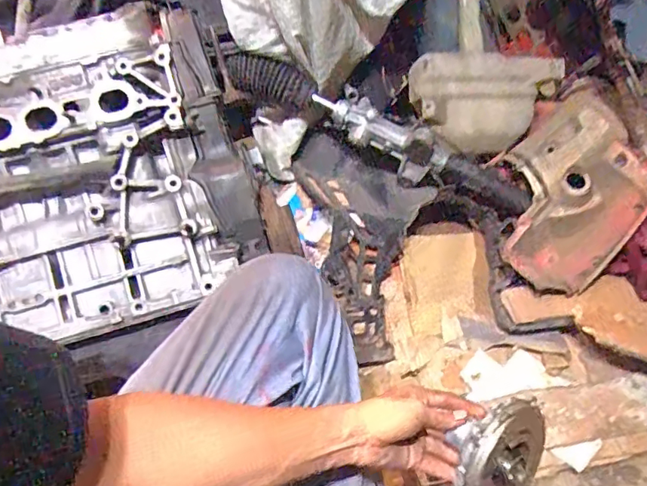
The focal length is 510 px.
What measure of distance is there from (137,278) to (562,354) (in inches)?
26.66

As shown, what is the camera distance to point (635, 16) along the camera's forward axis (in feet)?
3.114

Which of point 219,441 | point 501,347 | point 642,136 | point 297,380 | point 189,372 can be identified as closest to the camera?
point 219,441

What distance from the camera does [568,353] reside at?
831 millimetres

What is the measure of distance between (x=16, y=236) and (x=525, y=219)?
0.801m

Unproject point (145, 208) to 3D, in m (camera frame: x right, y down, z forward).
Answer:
(-0.249, -0.048, 0.725)

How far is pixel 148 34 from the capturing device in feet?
2.426

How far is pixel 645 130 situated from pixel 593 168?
0.183 m

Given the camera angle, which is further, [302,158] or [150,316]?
[302,158]

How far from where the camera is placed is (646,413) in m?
0.752

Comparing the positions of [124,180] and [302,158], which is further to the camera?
[302,158]

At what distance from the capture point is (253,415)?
0.452 m

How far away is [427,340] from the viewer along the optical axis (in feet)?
2.901

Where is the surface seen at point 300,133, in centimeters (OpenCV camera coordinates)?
(-4.5, -21.8, 101.7)

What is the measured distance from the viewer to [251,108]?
3.321 feet

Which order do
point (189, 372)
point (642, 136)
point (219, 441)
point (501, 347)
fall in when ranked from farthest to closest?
point (642, 136) > point (501, 347) > point (189, 372) > point (219, 441)

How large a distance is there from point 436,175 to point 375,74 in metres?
0.257

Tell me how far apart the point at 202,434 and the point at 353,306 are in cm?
52.5

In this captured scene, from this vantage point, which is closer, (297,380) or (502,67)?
(297,380)

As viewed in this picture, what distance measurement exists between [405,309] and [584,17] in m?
0.673

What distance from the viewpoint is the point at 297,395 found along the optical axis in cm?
52.7

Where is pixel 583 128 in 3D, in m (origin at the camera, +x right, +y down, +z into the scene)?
(0.455, -0.200, 0.873)

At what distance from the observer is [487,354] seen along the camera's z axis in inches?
33.73
